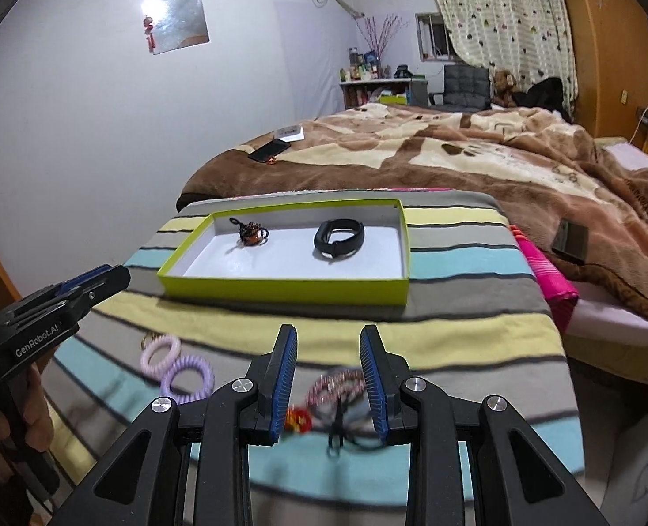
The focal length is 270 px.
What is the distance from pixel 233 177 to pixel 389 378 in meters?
0.82

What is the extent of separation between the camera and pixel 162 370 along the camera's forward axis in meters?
0.21

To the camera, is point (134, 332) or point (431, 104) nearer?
point (134, 332)

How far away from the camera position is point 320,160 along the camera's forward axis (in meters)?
0.80

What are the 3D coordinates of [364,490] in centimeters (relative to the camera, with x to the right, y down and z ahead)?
(2.4, 13.6, 11.9)

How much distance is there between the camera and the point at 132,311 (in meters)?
0.28

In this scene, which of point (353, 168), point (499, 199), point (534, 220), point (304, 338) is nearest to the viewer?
point (304, 338)

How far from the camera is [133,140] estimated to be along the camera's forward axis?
1103 mm

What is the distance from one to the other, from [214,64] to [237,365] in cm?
183.0

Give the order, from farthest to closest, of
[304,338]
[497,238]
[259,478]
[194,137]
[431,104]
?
[431,104] → [194,137] → [497,238] → [304,338] → [259,478]

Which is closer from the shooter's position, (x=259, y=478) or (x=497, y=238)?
(x=259, y=478)

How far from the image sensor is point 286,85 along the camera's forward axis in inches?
69.75

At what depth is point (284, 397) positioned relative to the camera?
8.3 cm

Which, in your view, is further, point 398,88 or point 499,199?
point 398,88

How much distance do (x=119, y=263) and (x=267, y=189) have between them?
1.19 m

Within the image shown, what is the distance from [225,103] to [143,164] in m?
0.65

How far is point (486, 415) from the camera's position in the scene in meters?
0.06

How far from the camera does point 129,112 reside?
1015 millimetres

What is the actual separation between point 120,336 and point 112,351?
0.02m

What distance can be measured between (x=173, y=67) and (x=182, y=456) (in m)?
1.79

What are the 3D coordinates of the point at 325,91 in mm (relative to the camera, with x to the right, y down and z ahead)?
(9, -1552, 2108)

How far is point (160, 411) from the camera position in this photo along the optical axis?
6.0 cm

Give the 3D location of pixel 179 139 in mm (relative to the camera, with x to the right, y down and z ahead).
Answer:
(-856, -730, 1322)
